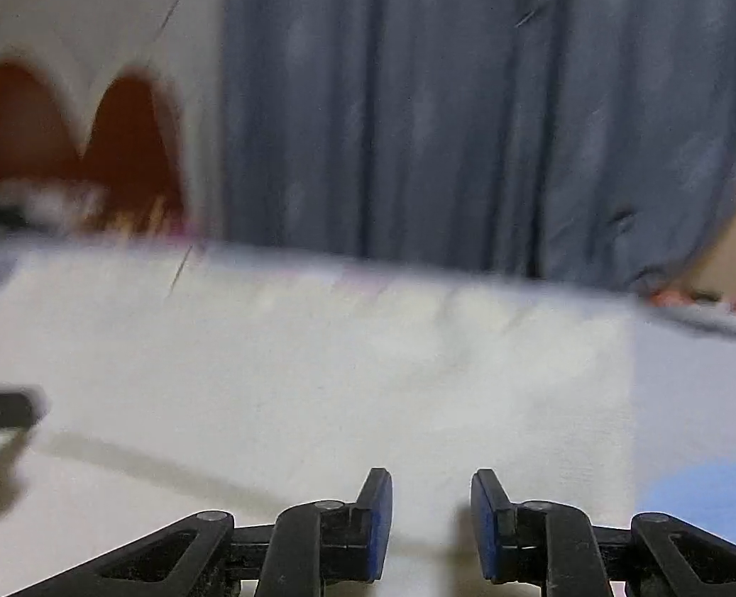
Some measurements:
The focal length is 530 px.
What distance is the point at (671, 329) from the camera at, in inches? 11in from the camera.
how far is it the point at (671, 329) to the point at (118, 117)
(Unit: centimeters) Estimated: 141cm.
